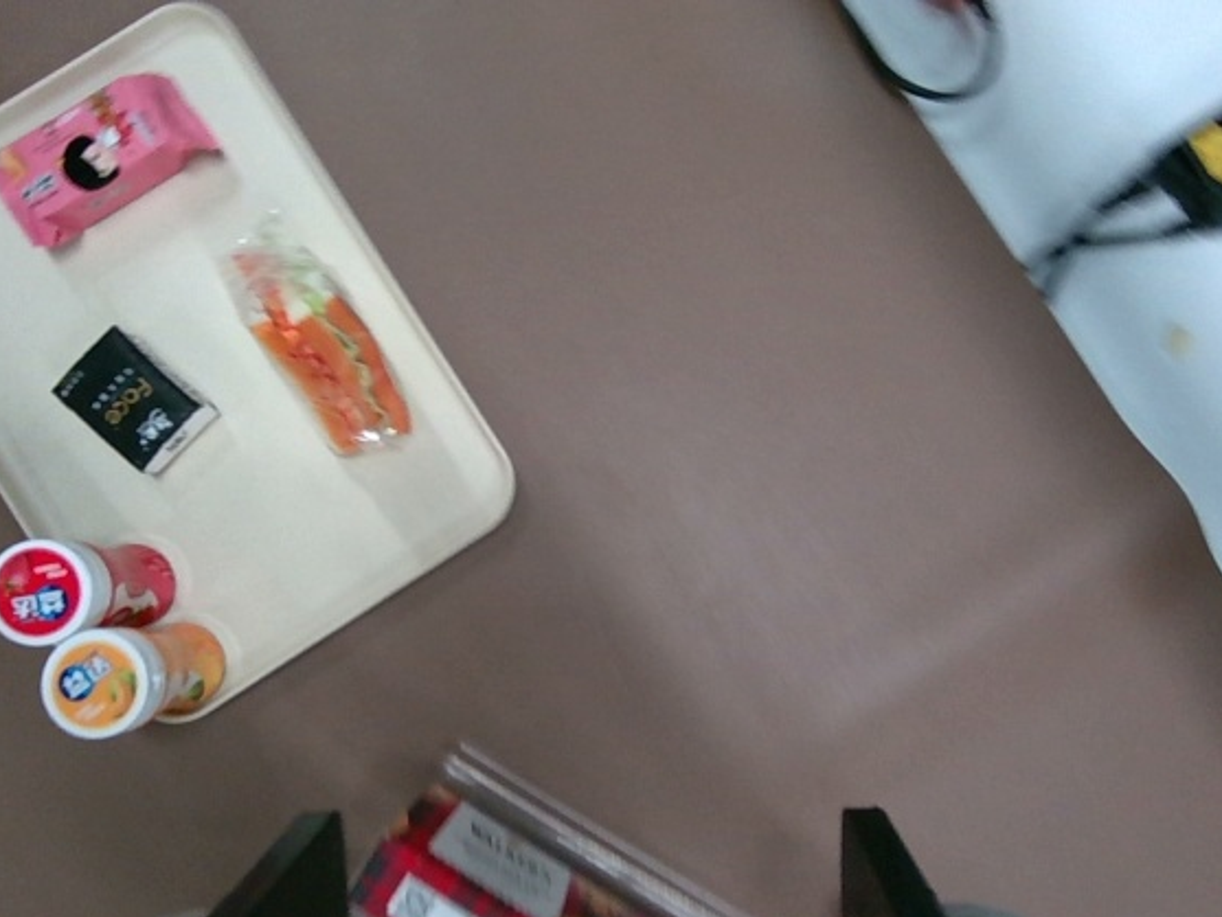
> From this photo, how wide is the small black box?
Looks like 5.1 centimeters.
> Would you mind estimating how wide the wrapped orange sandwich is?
Maybe 5.3 centimeters.
